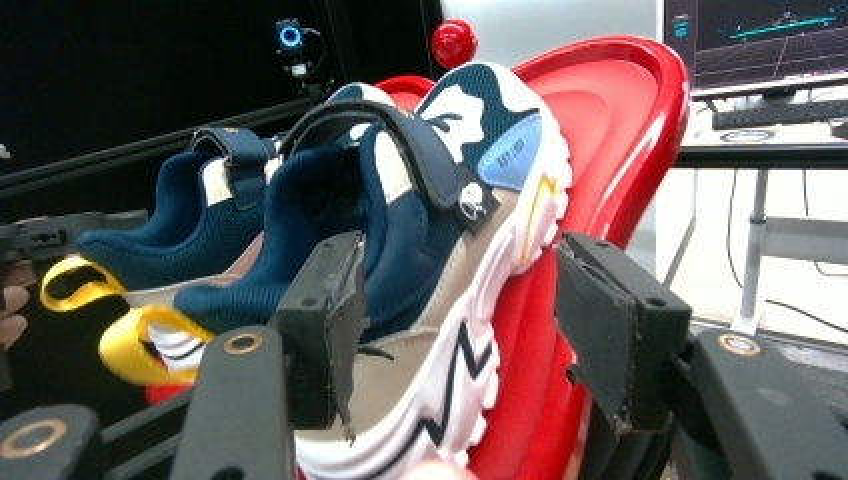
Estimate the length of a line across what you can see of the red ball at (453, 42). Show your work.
Physical size: about 2.9 cm
Opposite edges: (433, 49), (475, 35)
Size in the image = sqrt((475 - 433)^2 + (49 - 35)^2) = 44 px
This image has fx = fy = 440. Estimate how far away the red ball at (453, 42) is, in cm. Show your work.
Depth = focal length * physical size / size in the image = 440 * 2.9 / 44 = 29.0 cm
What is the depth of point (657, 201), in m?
1.49
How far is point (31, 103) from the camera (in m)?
0.90
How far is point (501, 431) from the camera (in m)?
0.16
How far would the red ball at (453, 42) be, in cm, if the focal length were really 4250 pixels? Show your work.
Depth = focal length * physical size / size in the image = 4250 * 2.9 / 44 = 280.1 cm
